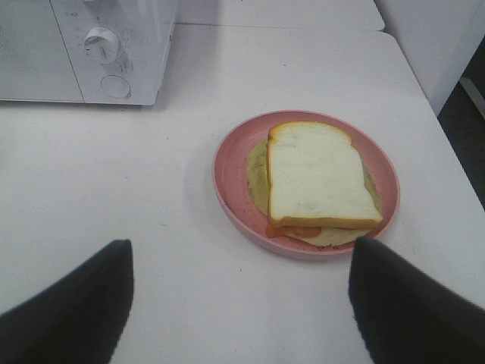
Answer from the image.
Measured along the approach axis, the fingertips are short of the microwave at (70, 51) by 14.6 inches.
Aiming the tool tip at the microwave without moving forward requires 7.7 inches to the left and 1.6 inches up.
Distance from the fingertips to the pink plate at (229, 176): 13.0 inches.
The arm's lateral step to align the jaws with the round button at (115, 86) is 6.1 inches to the left.
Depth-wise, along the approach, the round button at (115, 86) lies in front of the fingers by 15.5 inches.
